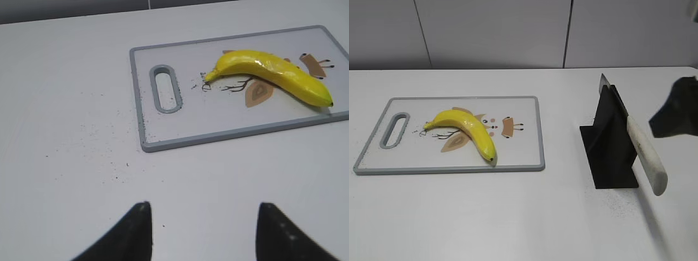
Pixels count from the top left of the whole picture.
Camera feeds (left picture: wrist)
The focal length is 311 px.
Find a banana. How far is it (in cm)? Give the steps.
Position in the image: (273, 73)
Endpoints: (217, 63), (326, 87)
Span in the image = sqrt((326 - 217)**2 + (87 - 63)**2) = 112 px
Real span ~ 16.5 cm
Depth = focal length * real span / span in the image = 311 * 16.5 / 112 = 45.8 cm
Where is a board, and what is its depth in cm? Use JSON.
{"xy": [204, 137], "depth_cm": 42.8}
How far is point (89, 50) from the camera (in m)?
0.572
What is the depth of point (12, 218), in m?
0.369
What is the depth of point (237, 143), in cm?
42.7
